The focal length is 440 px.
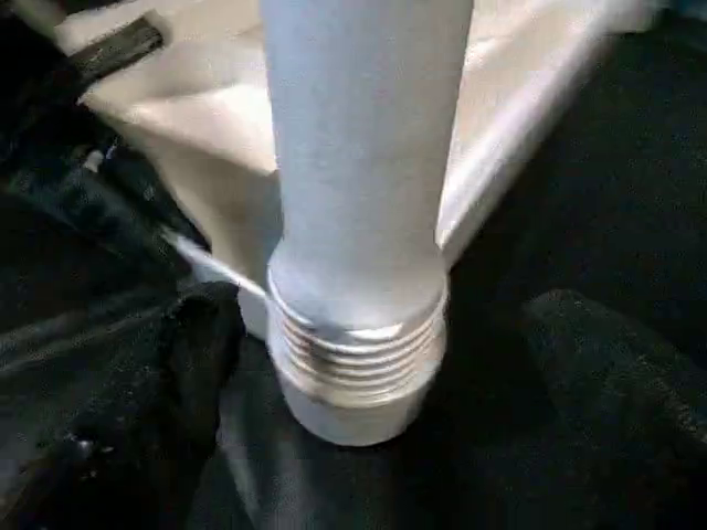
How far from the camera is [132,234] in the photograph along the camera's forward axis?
0.610ft

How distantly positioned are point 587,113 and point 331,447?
311 millimetres

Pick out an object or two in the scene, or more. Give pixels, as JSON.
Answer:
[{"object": "upright leg", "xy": [365, 166]}]

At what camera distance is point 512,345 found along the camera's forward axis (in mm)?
183

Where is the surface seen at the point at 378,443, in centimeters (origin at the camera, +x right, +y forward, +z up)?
(0.9, 15.5, -6.2)

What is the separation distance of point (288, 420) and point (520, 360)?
95mm

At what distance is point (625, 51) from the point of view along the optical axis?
15.97 inches

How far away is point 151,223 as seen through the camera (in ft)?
0.615

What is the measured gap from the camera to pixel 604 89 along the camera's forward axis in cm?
35.4

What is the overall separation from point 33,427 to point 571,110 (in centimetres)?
37.4

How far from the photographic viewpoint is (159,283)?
20.0 cm

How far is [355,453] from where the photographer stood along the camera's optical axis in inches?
6.04

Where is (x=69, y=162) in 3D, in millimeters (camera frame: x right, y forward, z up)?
(-114, 174, 43)

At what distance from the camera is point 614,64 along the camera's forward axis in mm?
386
